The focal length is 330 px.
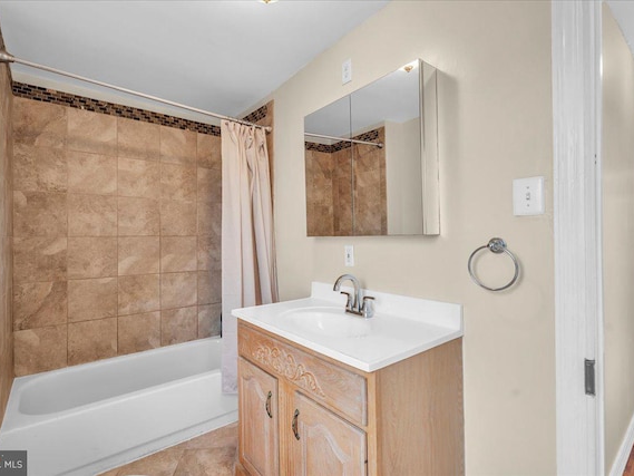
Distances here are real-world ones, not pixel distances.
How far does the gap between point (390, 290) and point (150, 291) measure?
6.23 ft

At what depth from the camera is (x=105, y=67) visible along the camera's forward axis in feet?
6.63

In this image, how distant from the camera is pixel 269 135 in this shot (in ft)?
7.85

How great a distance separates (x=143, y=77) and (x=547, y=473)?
2808mm

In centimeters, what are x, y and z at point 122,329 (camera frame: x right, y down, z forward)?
(-144, 67, 240)

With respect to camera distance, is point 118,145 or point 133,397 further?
point 118,145

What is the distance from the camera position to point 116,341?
237 centimetres

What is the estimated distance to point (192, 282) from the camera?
8.87 feet

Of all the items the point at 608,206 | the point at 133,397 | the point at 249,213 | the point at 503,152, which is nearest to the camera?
the point at 503,152

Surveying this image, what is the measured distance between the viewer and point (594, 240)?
98 cm

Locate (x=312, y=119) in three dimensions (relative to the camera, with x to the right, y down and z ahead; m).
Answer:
(-0.03, -0.68, 1.92)

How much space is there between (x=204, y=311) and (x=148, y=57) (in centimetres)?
188

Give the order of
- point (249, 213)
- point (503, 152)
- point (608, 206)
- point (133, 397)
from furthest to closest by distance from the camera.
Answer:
1. point (249, 213)
2. point (133, 397)
3. point (608, 206)
4. point (503, 152)

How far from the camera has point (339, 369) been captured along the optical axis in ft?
3.51

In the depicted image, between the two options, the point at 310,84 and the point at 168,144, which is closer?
the point at 310,84

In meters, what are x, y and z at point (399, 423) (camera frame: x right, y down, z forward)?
(0.25, 0.57, 1.03)

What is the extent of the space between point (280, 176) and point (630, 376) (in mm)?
2306

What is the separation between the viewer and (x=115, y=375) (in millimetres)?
2266

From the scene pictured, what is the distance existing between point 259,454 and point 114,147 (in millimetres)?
2208

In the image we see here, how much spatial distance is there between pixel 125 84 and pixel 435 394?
2.59 m

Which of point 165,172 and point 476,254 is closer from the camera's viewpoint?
point 476,254

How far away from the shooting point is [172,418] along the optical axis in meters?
1.88

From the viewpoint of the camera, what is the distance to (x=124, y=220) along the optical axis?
2.41 meters
